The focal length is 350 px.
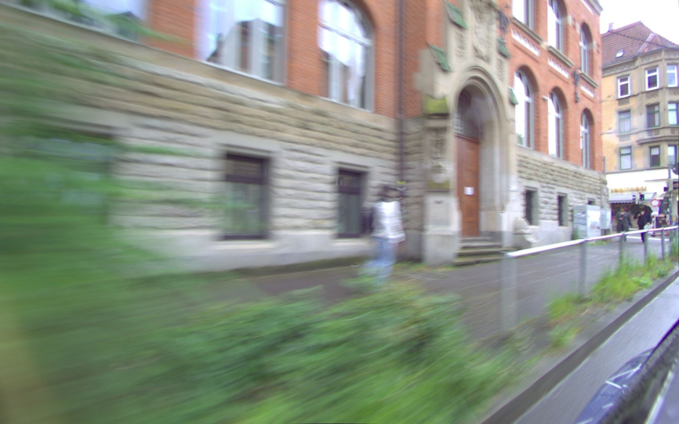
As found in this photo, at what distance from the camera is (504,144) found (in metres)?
11.2

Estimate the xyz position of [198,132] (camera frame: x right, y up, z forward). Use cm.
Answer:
(-244, 129, 625)

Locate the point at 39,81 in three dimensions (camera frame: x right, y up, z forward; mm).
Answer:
(-1435, 590, 1706)

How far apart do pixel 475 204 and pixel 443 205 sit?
338 cm

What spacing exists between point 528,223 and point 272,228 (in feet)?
32.0

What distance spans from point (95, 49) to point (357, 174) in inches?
299

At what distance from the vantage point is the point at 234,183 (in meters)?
7.02

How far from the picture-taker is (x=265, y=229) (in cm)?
739

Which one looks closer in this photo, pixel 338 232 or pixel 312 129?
pixel 312 129

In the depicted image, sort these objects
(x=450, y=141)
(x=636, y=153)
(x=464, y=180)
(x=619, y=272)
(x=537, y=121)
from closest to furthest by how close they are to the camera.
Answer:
(x=619, y=272) < (x=450, y=141) < (x=464, y=180) < (x=537, y=121) < (x=636, y=153)

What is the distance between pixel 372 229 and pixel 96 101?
4.63m

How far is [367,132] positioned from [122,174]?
18.0 ft

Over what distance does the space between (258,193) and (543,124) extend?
461 inches

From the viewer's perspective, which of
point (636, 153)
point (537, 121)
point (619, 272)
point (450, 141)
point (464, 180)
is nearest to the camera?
point (619, 272)

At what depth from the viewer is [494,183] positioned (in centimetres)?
1120

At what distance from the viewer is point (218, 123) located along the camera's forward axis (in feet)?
21.2

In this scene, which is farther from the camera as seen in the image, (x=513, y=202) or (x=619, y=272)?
(x=513, y=202)

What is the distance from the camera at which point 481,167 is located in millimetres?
11540

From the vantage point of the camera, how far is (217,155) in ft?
22.3

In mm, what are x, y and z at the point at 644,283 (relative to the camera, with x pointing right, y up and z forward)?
(5587, -1308, 6335)

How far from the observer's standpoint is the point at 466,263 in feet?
27.7

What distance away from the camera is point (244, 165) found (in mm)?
8666
